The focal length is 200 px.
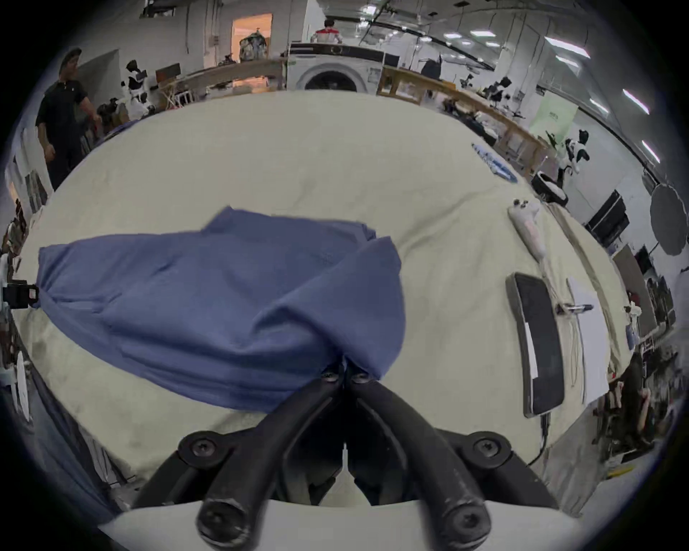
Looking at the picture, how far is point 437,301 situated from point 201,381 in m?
0.196

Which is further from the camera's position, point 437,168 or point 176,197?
point 437,168

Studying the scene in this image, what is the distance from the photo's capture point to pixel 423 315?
0.515ft

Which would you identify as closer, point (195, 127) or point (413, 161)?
point (413, 161)

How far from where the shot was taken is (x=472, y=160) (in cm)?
39.2

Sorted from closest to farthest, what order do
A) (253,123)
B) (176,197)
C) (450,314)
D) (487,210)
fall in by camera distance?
(450,314)
(176,197)
(487,210)
(253,123)

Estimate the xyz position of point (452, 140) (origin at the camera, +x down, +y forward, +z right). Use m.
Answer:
(-0.396, 0.456, 0.316)

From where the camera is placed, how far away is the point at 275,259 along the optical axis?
0.162m

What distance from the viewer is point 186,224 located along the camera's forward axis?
178 mm

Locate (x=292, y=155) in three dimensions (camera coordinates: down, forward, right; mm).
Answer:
(-179, 264, -78)

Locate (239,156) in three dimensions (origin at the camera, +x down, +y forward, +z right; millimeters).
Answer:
(-185, 255, -163)

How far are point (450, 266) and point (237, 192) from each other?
253 millimetres

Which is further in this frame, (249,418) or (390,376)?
(390,376)

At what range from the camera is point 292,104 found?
44.7cm

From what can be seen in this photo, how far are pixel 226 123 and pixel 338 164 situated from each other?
1.157ft

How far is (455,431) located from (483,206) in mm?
310

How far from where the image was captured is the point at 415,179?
0.269 metres

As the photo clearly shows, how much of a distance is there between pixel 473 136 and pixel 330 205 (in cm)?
84.1

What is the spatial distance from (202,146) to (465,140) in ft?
2.455

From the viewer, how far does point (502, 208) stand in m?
0.281

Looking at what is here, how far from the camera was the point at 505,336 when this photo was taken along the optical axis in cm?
15.4

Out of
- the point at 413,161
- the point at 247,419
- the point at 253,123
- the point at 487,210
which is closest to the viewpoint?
the point at 247,419

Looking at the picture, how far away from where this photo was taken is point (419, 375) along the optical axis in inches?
5.16
